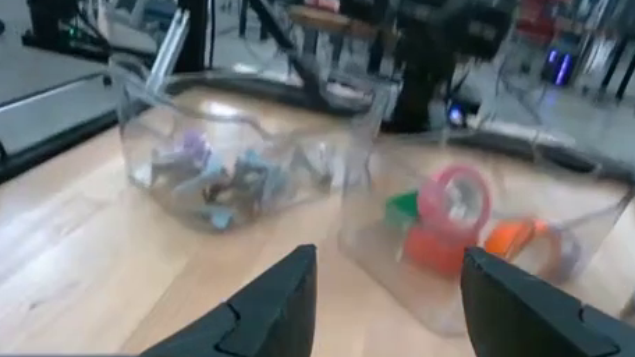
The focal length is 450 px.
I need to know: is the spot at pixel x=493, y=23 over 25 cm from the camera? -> yes
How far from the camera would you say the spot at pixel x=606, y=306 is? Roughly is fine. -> 38 cm
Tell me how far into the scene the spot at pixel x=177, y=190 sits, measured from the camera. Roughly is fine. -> 41 cm
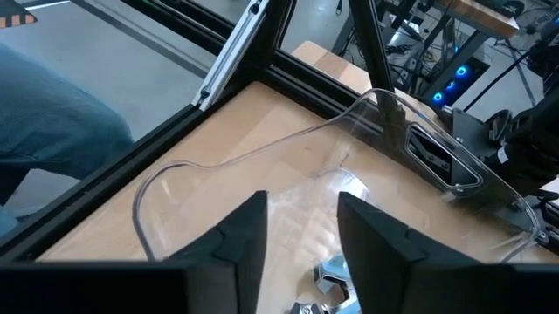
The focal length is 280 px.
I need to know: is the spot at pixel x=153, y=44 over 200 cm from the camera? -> no
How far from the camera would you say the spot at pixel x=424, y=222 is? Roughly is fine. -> 32 cm
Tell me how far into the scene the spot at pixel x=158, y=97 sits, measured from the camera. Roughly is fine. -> 129 cm
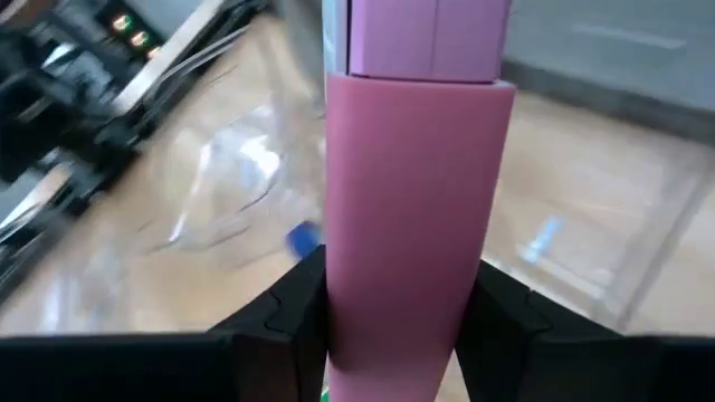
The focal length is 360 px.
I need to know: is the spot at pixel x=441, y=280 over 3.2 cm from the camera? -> yes
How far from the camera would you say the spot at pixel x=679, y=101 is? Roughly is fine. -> 31 cm
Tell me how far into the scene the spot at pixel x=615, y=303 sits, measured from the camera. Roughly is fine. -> 27 cm
